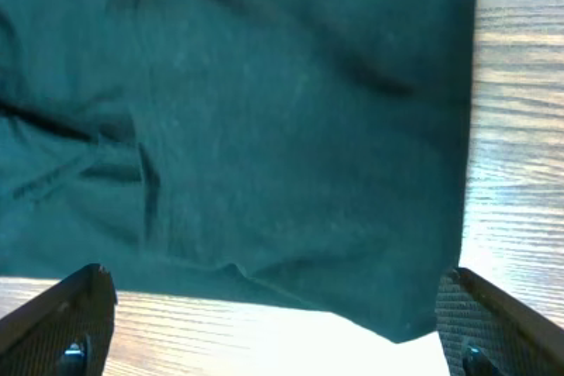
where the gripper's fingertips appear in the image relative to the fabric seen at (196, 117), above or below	below
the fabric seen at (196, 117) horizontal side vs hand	left
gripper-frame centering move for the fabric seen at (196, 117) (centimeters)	left: 4.5 / down: 3.2
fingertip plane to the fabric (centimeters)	16.1
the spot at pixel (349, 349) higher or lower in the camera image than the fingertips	lower
